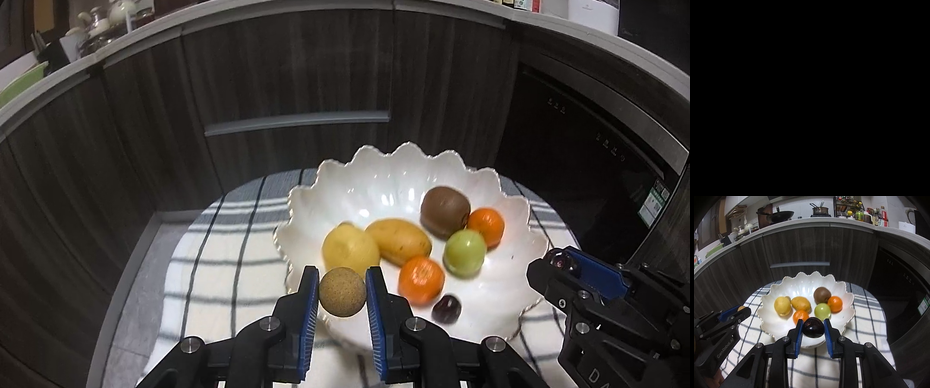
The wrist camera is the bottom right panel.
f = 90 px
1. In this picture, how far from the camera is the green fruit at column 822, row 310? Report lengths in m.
0.243 meters
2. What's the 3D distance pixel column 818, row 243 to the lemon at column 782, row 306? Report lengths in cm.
60.7 centimeters
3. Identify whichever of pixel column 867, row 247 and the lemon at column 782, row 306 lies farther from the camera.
pixel column 867, row 247
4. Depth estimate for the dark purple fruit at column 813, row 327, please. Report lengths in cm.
9.8 centimeters
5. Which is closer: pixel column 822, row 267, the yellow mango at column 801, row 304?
the yellow mango at column 801, row 304
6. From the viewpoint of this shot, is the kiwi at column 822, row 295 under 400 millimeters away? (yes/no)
yes
